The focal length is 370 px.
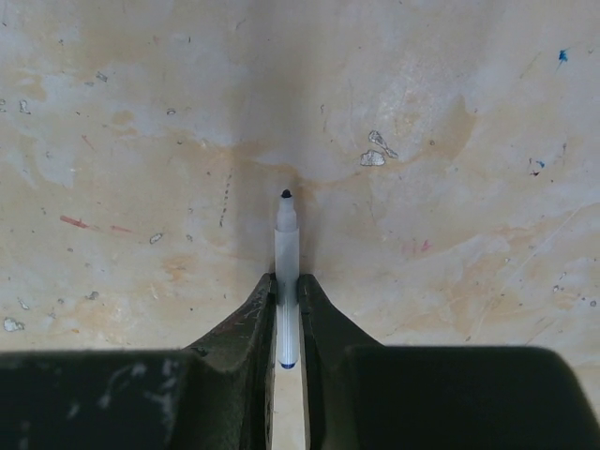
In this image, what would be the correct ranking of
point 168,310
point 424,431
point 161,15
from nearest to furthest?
1. point 424,431
2. point 161,15
3. point 168,310

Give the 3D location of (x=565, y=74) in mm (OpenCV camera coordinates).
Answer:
(82, -47, 112)

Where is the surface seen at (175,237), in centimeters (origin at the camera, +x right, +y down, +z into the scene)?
(-4.7, 0.4, 14.0)

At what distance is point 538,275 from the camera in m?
0.151

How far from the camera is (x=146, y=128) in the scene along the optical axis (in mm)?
119

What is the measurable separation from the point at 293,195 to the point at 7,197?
103mm

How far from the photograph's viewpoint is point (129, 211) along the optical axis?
0.134m

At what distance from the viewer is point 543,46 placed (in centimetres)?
10.8

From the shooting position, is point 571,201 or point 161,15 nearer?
point 161,15

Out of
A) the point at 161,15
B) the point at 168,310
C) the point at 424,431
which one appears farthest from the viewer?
the point at 168,310

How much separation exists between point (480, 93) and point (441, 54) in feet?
0.060

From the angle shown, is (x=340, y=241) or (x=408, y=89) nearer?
(x=408, y=89)

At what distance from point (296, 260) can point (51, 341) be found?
122mm

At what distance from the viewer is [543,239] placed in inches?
5.59

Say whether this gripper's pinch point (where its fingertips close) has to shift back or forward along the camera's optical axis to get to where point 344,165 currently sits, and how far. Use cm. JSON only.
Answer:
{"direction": "back", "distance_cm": 2.3}

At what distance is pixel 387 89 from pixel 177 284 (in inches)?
4.28

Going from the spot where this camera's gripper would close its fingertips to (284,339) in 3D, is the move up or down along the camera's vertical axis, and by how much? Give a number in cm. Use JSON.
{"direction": "down", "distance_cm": 2.7}

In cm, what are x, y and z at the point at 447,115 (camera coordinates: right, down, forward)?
(4.8, -3.6, 11.8)

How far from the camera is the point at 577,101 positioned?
11.6 centimetres

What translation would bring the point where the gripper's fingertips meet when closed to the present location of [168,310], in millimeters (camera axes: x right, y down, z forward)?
(-53, 16, 9)

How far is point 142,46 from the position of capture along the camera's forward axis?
10.7 centimetres

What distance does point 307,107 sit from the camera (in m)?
0.116

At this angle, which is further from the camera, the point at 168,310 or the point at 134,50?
the point at 168,310

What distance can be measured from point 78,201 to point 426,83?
0.126m

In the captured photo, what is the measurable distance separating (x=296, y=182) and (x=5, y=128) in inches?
3.82

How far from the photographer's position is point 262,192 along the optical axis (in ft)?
0.430

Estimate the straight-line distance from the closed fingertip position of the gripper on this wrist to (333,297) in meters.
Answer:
0.021
